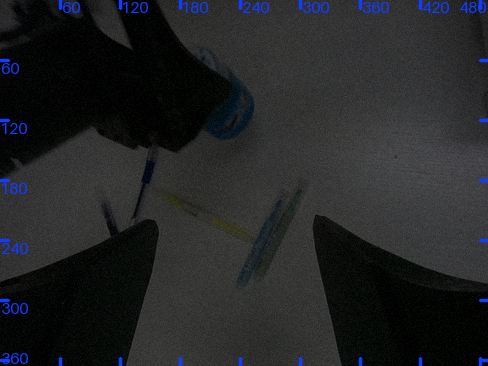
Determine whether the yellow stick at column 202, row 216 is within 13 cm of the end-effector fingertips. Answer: No.
